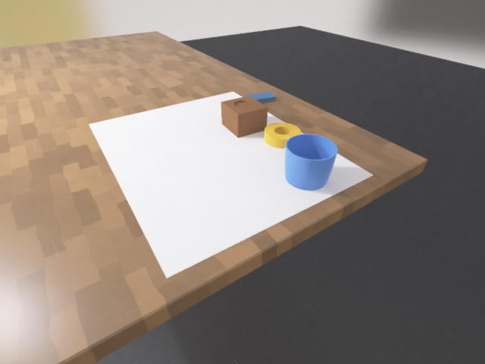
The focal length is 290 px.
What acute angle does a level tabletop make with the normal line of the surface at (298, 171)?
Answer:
~4 degrees
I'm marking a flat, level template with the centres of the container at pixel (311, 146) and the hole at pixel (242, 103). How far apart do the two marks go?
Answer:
~20.4 cm
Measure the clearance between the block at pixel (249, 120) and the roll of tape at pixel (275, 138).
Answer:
~1.2 cm
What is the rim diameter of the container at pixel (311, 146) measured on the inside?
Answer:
~7.2 cm
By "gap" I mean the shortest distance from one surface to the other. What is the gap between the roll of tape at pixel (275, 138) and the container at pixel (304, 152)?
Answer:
~5.5 cm
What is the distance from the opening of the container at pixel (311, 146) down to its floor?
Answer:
~5.0 cm
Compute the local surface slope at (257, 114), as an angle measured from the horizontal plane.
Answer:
~89 degrees
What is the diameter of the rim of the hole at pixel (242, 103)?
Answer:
~3.3 cm
